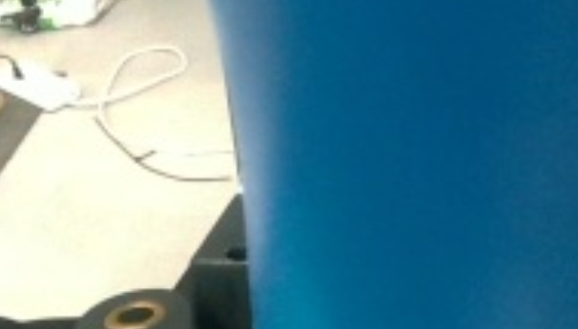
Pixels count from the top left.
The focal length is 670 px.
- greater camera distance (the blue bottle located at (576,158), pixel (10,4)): pixel (10,4)
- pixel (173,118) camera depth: 1.98 meters
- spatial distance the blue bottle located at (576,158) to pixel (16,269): 1.65 meters
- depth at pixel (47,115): 2.11 meters
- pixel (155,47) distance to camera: 2.40 meters
